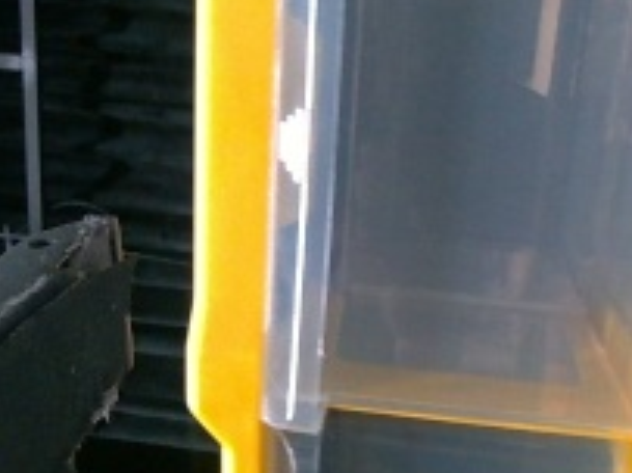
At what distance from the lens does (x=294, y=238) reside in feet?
0.45

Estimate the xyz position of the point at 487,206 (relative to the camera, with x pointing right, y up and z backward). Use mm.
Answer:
(35, 6, -134)

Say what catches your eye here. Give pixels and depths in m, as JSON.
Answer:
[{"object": "yellow divider", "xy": [225, 138], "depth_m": 0.136}]

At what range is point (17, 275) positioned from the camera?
8.2cm

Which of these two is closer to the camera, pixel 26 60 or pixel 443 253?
pixel 443 253

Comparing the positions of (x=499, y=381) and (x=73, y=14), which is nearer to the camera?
(x=499, y=381)

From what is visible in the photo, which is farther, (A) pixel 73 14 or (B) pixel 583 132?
(A) pixel 73 14

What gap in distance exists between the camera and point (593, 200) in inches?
5.13

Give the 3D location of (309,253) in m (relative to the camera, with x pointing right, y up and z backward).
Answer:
(-0.001, -0.003, -0.136)

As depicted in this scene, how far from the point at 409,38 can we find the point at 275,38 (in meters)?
0.03

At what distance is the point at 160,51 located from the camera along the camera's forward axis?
6.860 ft

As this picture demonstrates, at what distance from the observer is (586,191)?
0.13 m

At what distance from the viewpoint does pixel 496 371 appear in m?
0.14

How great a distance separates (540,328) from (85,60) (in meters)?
2.19

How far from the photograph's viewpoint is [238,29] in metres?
0.13

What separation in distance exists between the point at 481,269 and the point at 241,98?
59 mm

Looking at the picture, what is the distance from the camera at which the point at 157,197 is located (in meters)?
2.18

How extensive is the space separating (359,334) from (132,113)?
2.12 meters
